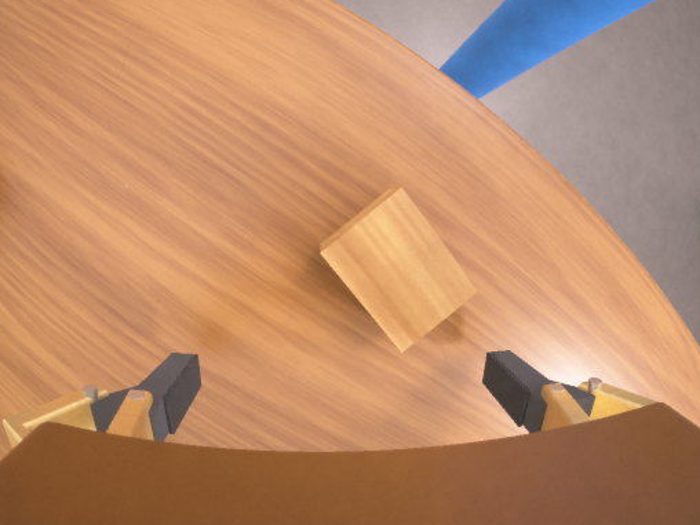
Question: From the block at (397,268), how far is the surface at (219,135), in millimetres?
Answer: ~75 millimetres

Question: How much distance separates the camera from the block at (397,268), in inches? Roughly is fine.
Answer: ~5 inches

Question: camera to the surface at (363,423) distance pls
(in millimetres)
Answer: ~147 millimetres

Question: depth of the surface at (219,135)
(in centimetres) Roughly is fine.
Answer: ~12 centimetres

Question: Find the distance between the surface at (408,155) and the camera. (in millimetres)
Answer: ~131 millimetres

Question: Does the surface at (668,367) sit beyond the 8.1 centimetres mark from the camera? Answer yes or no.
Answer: Yes

